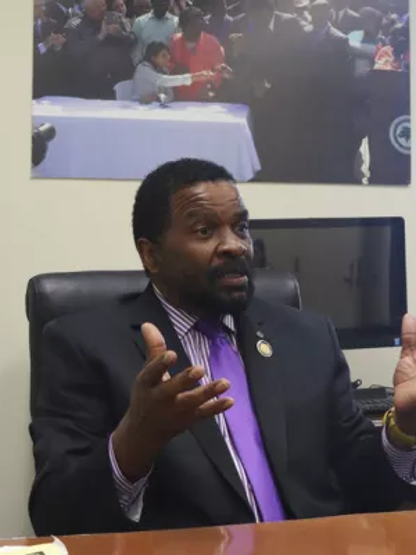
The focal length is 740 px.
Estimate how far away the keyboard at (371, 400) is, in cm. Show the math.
Edge pixels: (354, 398), (393, 398)
True span ≈ 10.6 cm
Span in the image = 393 - 354 = 39 px
Depth = focal length × true span / span in the image = 740 × 10.6 / 39 = 201.1 cm
